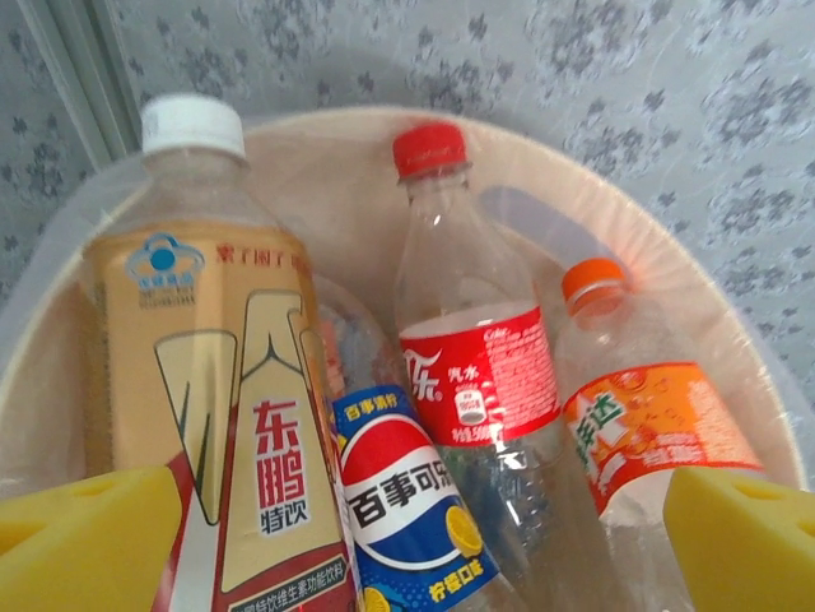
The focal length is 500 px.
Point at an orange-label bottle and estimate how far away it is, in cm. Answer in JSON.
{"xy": [646, 420], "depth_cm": 17.7}
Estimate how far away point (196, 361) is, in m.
0.136
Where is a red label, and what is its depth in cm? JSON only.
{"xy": [481, 381], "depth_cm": 18.8}
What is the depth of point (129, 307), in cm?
13.8
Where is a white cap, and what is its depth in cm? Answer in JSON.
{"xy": [176, 120], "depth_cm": 16.3}
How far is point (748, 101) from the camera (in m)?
0.289
